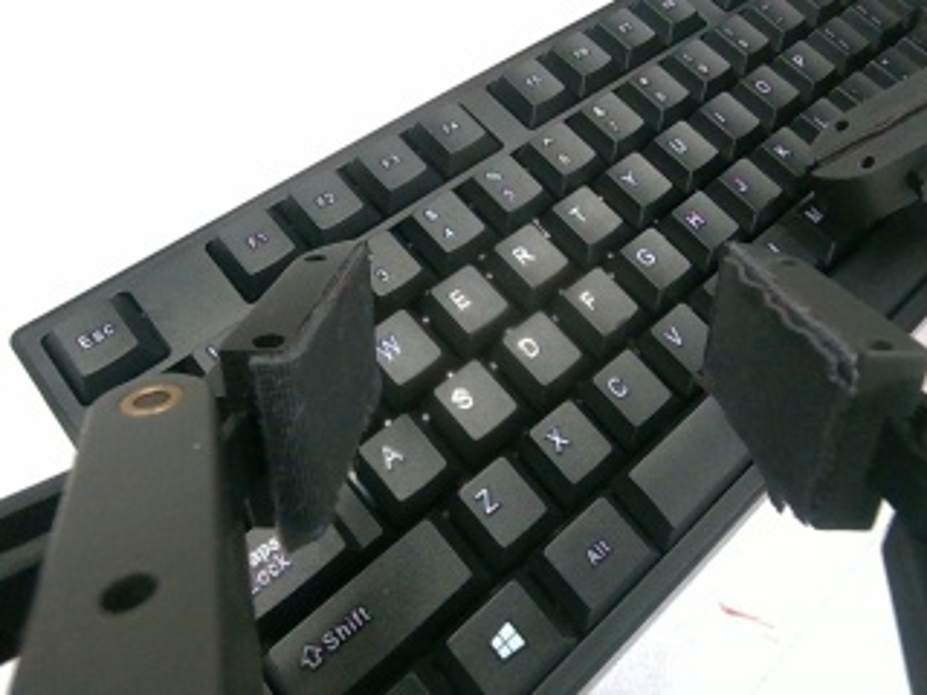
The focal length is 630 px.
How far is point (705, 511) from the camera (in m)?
0.131
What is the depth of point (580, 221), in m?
0.155
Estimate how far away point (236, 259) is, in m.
0.140
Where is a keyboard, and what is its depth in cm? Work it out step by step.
Pixel: (546, 201)
Endpoints: (442, 97), (700, 557)
Size in pixels = √((700 − 442)² + (557 − 97)²) = 527 px
Real size ≈ 13.1 cm
Distance from the camera = focal length × real size ÷ size in pixels = 630 × 13.1 ÷ 527 = 15.7 cm
